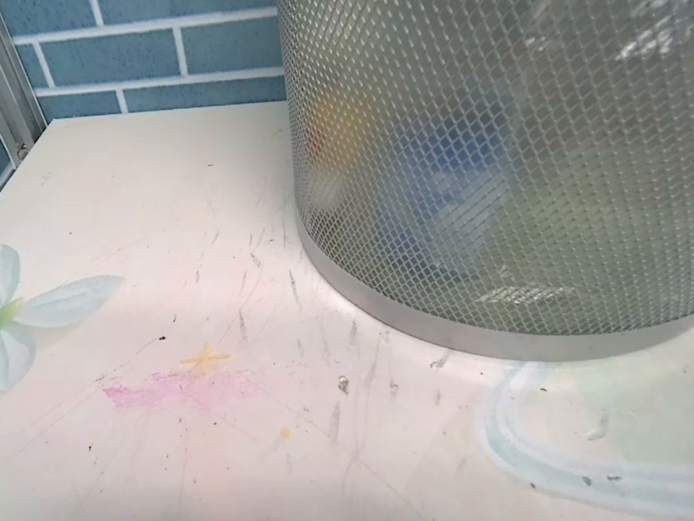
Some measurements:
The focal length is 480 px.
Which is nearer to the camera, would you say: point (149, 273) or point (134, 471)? Point (134, 471)
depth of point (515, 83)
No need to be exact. 15 centimetres
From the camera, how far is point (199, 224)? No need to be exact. 30 centimetres
